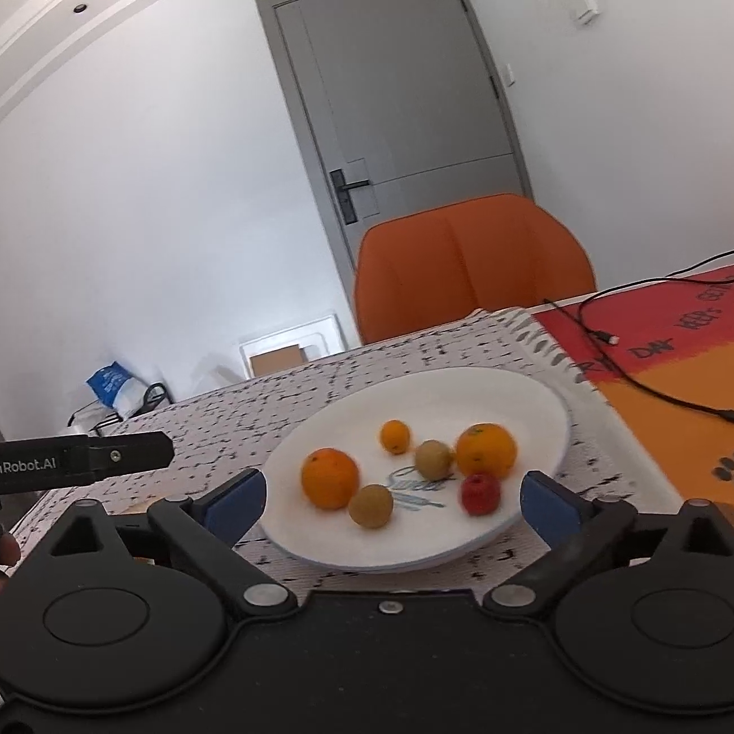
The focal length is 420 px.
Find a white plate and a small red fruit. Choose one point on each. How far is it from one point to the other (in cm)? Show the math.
White plate: pixel (537, 418), depth: about 26.0 cm
Small red fruit: pixel (481, 494), depth: about 22.4 cm
Gap across the image: about 5.9 cm
Depth gap = 26.0 - 22.4 = 3.6 cm
Total distance = sqrt(gap across the image^2 + depth gap^2) = sqrt(5.9^2 + 3.6^2) = 6.9 cm
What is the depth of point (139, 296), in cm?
176.1
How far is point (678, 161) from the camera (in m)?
0.660
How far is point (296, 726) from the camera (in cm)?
3.3
